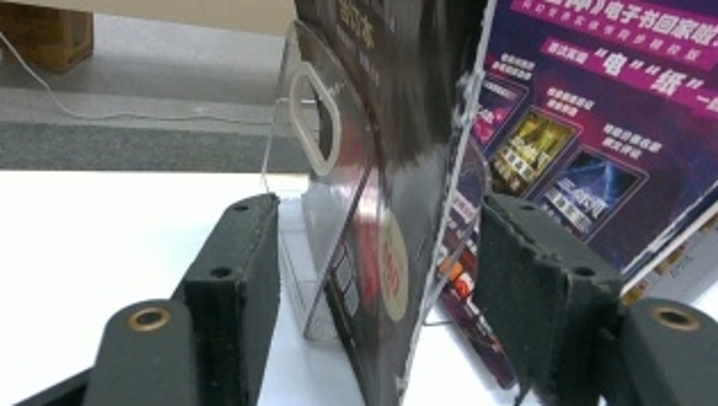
What distance is pixel (x=550, y=311) from the camera at, in centimeters? Tell me briefly. Close to 7.8 centimetres.
Who's closer to the camera, pixel (x=147, y=23) or the purple-backed book at (x=609, y=94)? Answer in a sentence. The nearer one is the purple-backed book at (x=609, y=94).
Pixel (x=352, y=131) — depth, in centimeters? Tell me briefly. Somewhere near 24.1 centimetres.
Can you tell how far pixel (x=327, y=288) is from the camera, in centimeters? Answer in a sentence. I'd estimate 33.0 centimetres.
Camera distance of pixel (x=19, y=279), in centimeters? Answer in a sentence. It's 28.1 centimetres away.
ok so pixel (x=680, y=343) and pixel (x=345, y=325), which one is further away from the camera in this shot
Answer in a sentence. Pixel (x=345, y=325) is farther.
